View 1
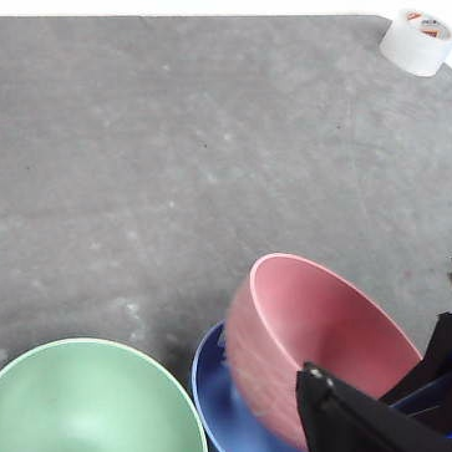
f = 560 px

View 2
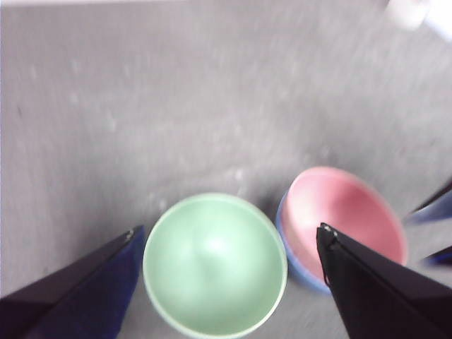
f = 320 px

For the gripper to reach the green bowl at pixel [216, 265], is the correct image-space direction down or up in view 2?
down
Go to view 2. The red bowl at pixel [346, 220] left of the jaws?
nope
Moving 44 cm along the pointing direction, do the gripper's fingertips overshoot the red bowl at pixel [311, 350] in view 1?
yep
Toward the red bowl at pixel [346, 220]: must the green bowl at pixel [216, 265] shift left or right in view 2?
right
